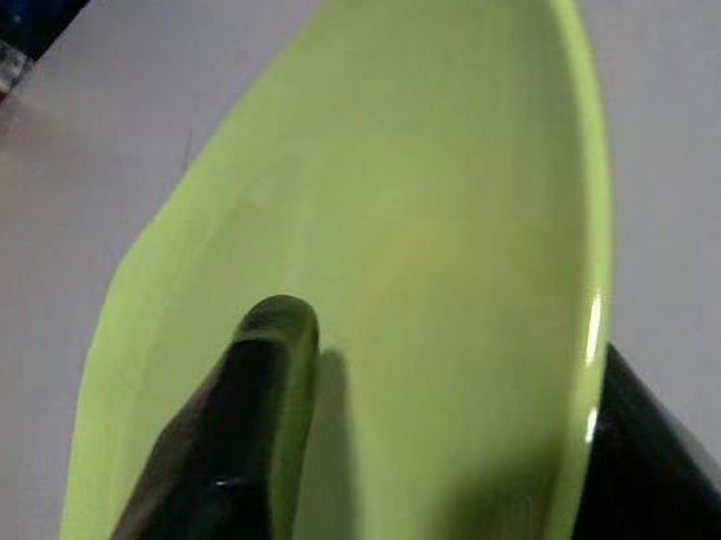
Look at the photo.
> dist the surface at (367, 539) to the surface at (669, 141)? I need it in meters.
~0.100m
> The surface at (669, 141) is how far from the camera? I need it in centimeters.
It's roughly 11.1cm from the lens.
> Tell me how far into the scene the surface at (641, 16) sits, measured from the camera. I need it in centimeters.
Its depth is about 12.7cm.
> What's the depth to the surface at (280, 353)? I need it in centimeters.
Its depth is about 7.6cm.
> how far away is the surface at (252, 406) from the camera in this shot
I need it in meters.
Estimated at 0.068m.
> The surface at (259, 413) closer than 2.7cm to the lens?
no
